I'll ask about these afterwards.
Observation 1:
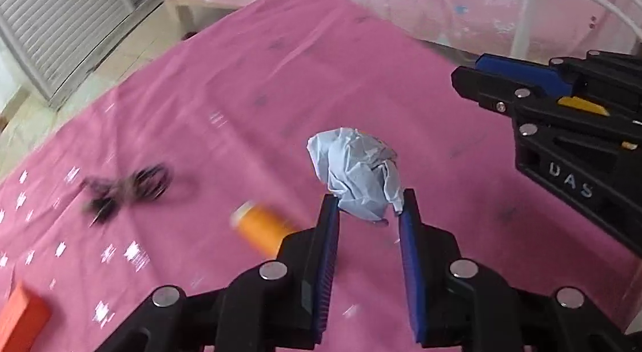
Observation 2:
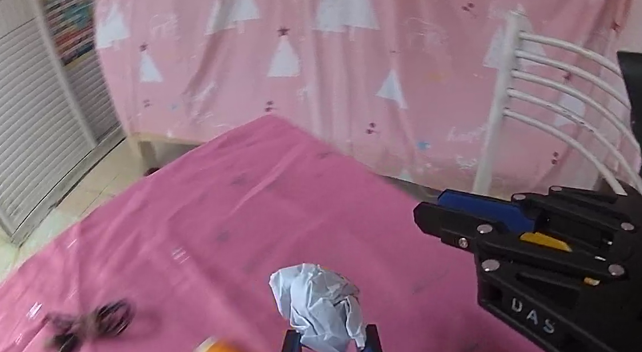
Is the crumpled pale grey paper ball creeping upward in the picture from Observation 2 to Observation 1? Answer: yes
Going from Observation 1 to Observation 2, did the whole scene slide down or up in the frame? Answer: down
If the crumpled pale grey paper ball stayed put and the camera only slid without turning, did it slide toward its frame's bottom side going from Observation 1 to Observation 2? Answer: no
